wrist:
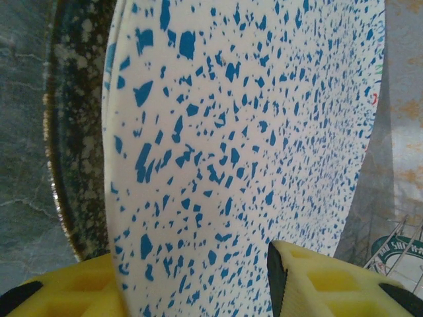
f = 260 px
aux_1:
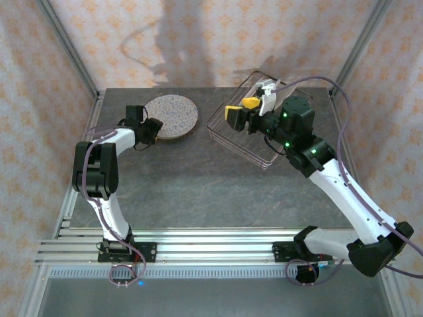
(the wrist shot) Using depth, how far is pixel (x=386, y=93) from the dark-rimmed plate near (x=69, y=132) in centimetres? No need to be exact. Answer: 37
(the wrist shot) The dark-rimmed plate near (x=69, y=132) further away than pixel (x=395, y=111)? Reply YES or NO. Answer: NO
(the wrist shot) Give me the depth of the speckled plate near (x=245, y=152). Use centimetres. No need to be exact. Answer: 11
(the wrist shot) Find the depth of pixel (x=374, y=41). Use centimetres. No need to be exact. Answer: 20
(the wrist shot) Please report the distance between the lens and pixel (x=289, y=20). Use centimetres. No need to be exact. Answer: 12
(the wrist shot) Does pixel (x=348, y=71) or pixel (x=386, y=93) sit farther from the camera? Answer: pixel (x=386, y=93)
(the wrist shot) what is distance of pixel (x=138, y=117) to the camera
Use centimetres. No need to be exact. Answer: 6
